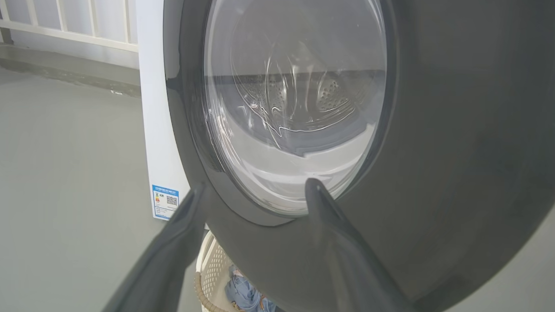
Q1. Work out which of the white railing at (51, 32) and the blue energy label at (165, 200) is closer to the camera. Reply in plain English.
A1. The closer one is the blue energy label.

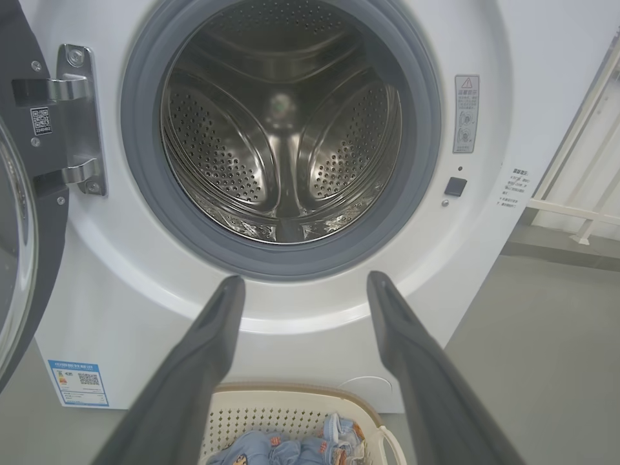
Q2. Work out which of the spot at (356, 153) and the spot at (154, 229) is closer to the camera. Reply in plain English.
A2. The closer one is the spot at (154, 229).

